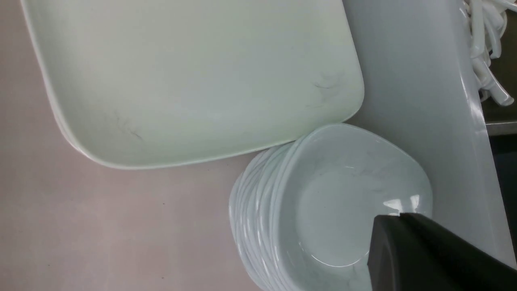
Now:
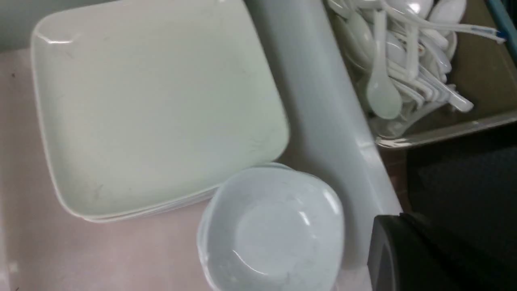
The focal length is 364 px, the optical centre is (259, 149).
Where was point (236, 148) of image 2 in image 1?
[303, 92]
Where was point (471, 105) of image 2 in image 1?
[512, 100]
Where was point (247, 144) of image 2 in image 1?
[316, 90]
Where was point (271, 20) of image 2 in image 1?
out of view
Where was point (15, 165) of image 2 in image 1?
out of view
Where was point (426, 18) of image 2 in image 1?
out of view
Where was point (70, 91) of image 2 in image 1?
out of view
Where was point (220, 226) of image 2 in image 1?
[291, 196]
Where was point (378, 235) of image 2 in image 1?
on the gripper
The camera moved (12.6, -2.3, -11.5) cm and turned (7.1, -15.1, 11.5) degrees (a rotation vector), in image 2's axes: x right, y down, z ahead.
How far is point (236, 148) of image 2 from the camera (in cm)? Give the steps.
Match in image 1: (303, 92)
Lens distortion: small
Corrected for the turn = (303, 92) rotated by (-7.1, 15.1, -11.5) degrees = (395, 117)
Disparity in x = 395 − 236 = 159 px
Pixels from centre = 395 − 259 = 136 px
Depth = (focal length × move right − pixels from centre × move ahead) / disparity = (364 × 12.6 − 136 × (-11.5)) / 159 = (4586.4 − (-1564)) / 159 = 6150.4 / 159 = 38.7 cm
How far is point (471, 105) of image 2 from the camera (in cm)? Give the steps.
Match in image 1: (512, 100)
Lens distortion: small
Corrected for the turn = (512, 100) rotated by (-7.1, 15.1, -11.5) degrees = (666, 66)
Disparity in x = 666 − 471 = 195 px
Pixels from centre = 666 − 259 = 407 px
Depth = (focal length × move right − pixels from centre × move ahead) / disparity = (364 × 12.6 − 407 × (-11.5)) / 195 = (4586.4 − (-4680.5)) / 195 = 9266.9 / 195 = 47.5 cm
